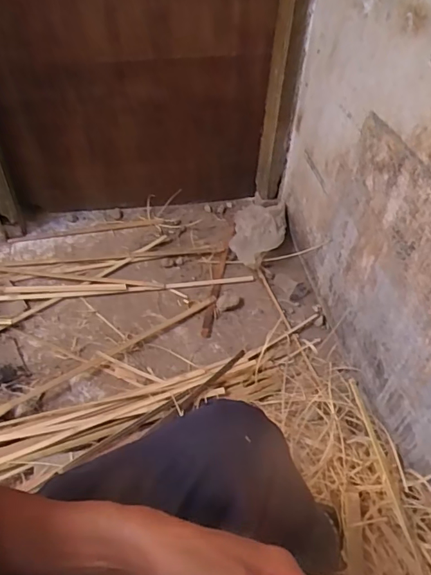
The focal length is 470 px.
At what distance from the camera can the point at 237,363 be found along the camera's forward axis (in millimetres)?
1143

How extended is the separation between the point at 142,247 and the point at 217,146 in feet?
1.348

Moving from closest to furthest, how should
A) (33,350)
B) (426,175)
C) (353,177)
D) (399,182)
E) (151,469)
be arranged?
(151,469)
(426,175)
(399,182)
(353,177)
(33,350)

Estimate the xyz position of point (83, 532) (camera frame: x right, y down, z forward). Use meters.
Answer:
(-0.101, 0.189, 0.362)

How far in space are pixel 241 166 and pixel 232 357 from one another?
71.2 centimetres

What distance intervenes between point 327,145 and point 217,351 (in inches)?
23.98

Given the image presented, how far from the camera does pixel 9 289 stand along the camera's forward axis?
1323 mm

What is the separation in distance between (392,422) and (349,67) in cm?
82.9

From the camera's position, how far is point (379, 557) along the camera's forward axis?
83.8 cm

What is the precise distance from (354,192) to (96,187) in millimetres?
822

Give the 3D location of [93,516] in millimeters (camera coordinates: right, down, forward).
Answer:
(-96, 180, 370)

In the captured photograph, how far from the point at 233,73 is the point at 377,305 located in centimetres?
79.9

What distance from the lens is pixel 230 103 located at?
56.15 inches

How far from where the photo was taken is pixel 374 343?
1.073 m

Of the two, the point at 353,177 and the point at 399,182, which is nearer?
the point at 399,182

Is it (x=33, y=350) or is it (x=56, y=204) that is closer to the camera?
(x=33, y=350)

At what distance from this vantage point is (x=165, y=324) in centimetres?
127.9

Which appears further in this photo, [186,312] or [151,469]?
[186,312]

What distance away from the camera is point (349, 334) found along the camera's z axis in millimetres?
1191

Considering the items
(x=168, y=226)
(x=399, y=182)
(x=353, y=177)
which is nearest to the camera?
(x=399, y=182)

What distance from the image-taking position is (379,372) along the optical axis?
1.063m

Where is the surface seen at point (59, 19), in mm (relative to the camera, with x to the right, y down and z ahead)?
(-381, -654, 1136)

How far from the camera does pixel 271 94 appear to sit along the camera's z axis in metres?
1.383
